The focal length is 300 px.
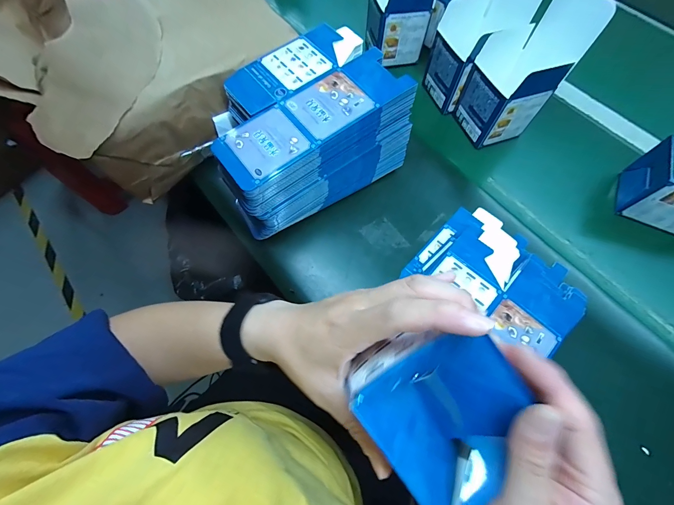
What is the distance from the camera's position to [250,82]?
1.200ft

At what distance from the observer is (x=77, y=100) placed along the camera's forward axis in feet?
1.217

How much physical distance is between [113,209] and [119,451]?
1.391m

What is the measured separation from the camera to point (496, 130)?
1.474 feet

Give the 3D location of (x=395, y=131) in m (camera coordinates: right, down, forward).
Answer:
(0.078, -0.161, 0.401)

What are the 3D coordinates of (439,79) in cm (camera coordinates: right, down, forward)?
(16.3, -27.4, 48.1)

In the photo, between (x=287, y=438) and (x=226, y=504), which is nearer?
(x=226, y=504)

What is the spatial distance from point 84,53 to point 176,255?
1.185ft

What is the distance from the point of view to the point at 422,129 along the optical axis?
532mm

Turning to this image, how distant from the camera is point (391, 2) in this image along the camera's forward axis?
44.9 cm

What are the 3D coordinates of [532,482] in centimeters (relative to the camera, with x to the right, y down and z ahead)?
(9.4, 11.0, 14.5)

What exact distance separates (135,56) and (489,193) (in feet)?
1.662

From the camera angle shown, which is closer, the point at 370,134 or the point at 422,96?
the point at 370,134

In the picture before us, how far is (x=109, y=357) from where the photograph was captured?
0.795 ft

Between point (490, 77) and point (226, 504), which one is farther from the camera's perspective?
point (490, 77)

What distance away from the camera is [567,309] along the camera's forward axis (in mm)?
353

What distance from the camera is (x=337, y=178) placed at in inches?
15.44

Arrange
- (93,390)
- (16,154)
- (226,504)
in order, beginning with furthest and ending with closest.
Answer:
(16,154) → (93,390) → (226,504)

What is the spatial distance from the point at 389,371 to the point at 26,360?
251 mm

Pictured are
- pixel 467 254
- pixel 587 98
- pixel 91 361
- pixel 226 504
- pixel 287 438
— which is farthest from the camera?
pixel 587 98

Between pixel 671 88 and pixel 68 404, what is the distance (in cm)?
87.6

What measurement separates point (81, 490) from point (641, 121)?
79.0 centimetres

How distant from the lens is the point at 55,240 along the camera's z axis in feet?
3.886
